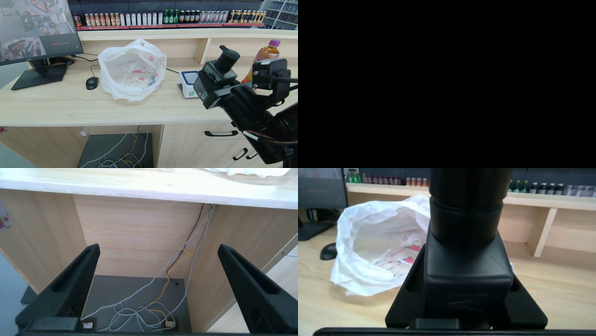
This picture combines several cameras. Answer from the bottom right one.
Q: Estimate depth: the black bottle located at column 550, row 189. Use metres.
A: 1.556
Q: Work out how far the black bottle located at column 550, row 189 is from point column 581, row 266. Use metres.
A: 1.468
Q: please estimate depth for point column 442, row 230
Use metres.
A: 0.069
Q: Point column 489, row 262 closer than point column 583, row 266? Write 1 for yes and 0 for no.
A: 1
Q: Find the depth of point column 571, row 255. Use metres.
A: 0.504
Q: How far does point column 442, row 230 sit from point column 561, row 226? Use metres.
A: 0.606
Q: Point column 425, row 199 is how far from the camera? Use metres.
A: 0.459
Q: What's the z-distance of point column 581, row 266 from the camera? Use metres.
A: 0.456
